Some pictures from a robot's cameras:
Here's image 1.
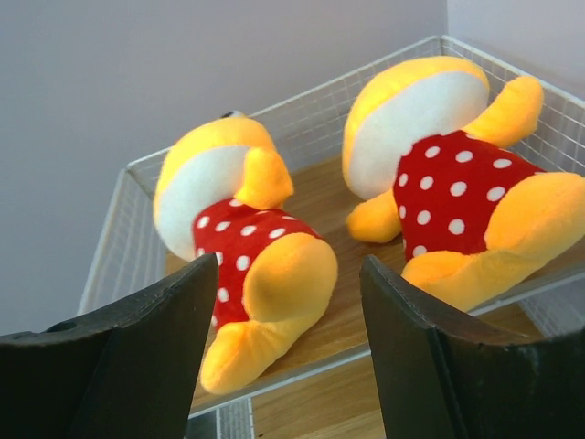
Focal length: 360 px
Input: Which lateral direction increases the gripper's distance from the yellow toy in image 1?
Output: left
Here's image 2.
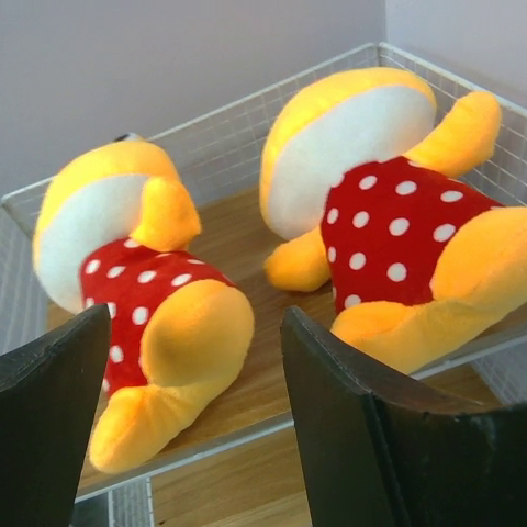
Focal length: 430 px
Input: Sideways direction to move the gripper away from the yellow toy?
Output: left
